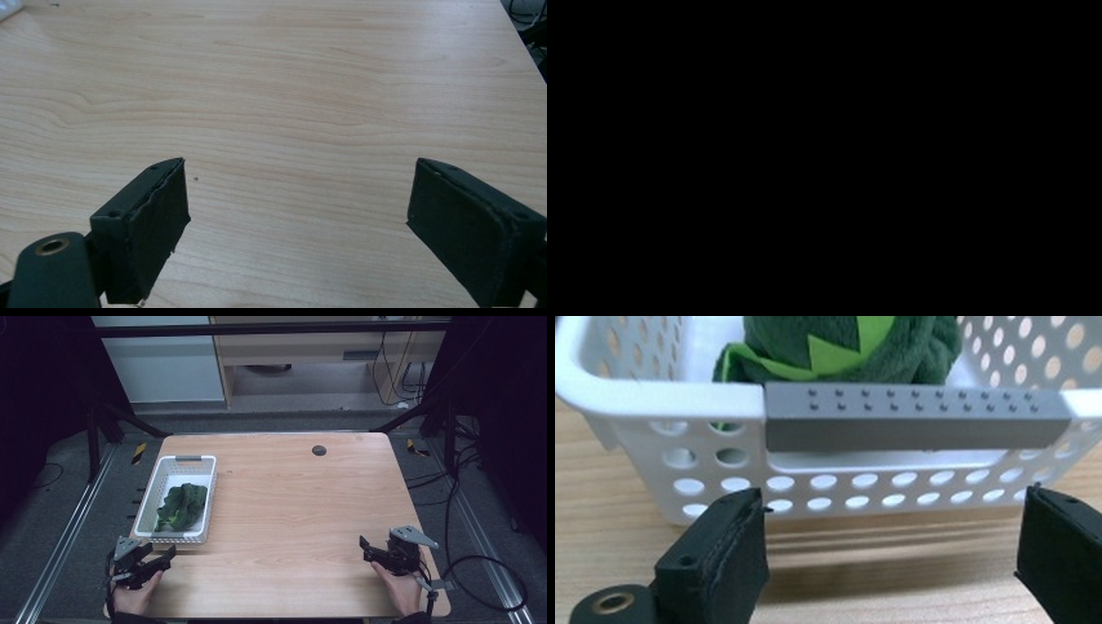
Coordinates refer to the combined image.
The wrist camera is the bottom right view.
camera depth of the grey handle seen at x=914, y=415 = 9.9 cm
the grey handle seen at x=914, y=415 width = 1.6 cm
